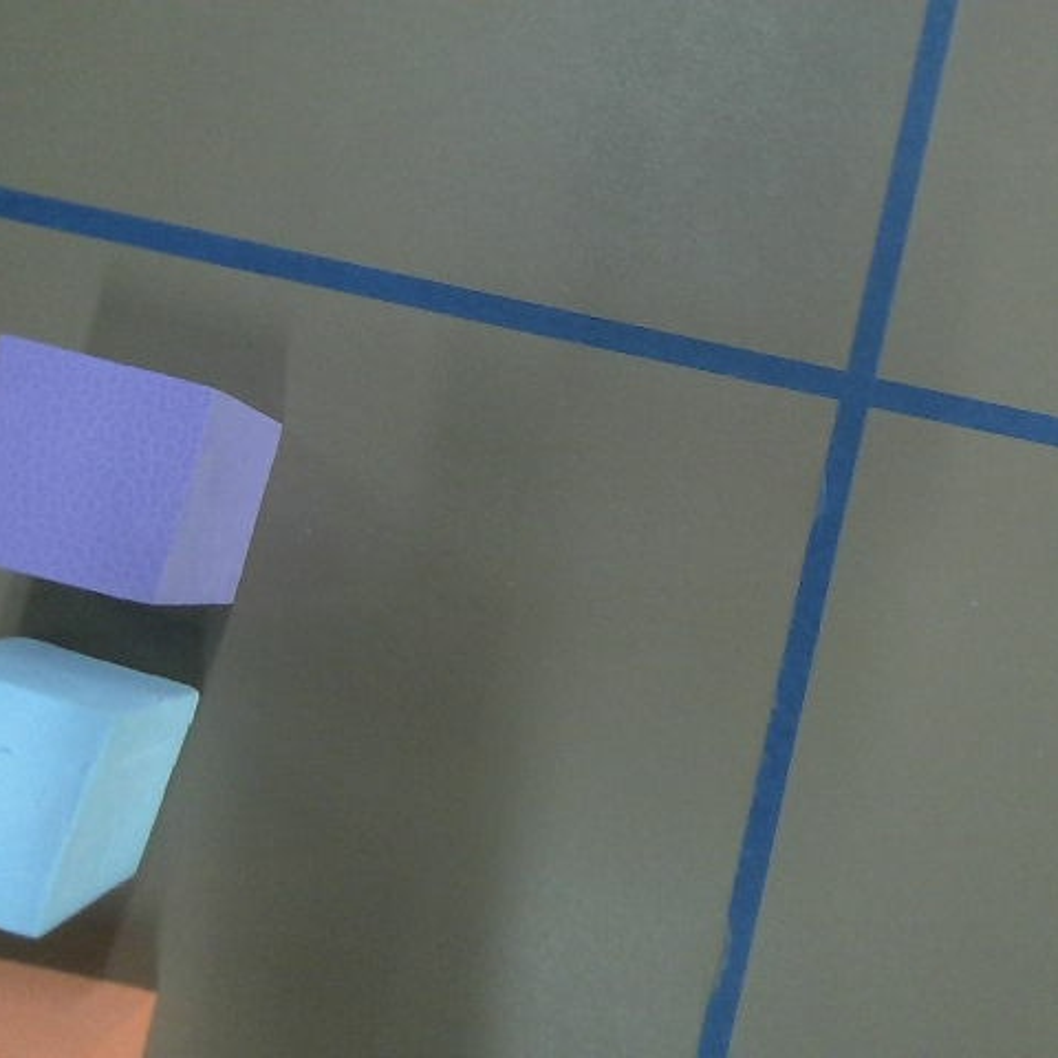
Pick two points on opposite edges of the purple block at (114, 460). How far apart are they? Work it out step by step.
Physical span ≈ 6.0 cm
Edge pixels: (81, 588), (138, 369)
Span in pixels = sqrt((138 - 81)^2 + (588 - 369)^2) = 226 px
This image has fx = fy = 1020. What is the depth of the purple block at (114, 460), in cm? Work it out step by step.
Distance from the camera = focal length * physical span / span in pixels = 1020 * 6.0 / 226 = 27.1 cm
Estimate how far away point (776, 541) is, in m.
0.338
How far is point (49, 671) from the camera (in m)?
0.294
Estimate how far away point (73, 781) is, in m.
0.265
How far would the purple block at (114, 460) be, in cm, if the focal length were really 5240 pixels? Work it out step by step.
Distance from the camera = focal length * physical span / span in pixels = 5240 * 6.0 / 226 = 139.1 cm
